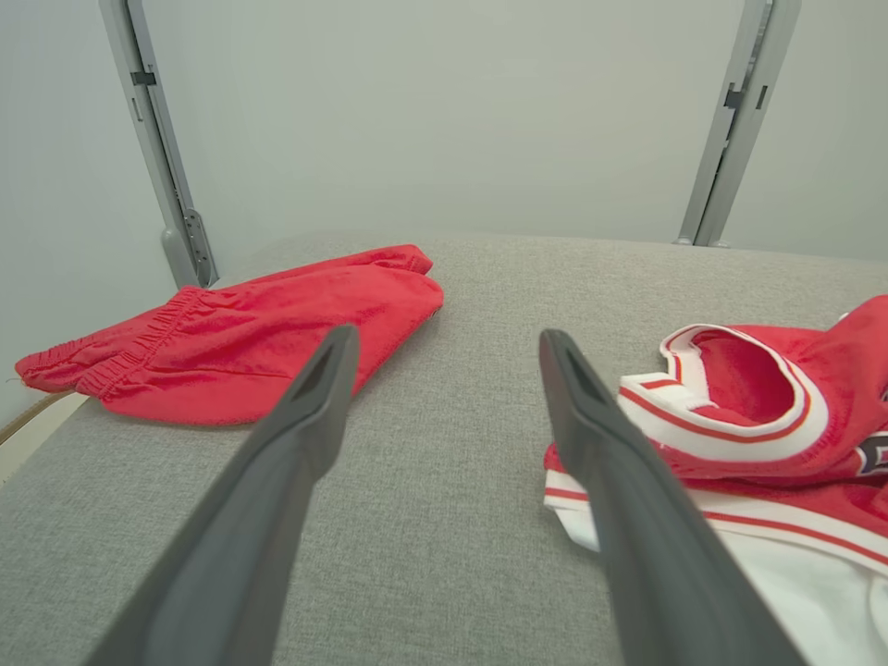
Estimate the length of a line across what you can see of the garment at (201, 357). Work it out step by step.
Physical size ≈ 27.9 cm
Edges: (41, 389), (435, 311)
Size in pixels = √((435 - 41)² + (389 - 311)²) = 402 px
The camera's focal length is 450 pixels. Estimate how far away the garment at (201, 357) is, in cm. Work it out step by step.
Depth = focal length × physical size / size in pixels = 450 × 27.9 / 402 = 31.2 cm
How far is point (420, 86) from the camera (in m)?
0.752
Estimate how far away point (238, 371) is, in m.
0.282
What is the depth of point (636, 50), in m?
0.684
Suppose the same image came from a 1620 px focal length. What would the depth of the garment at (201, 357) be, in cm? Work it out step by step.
Depth = focal length × physical size / size in pixels = 1620 × 27.9 / 402 = 112.4 cm
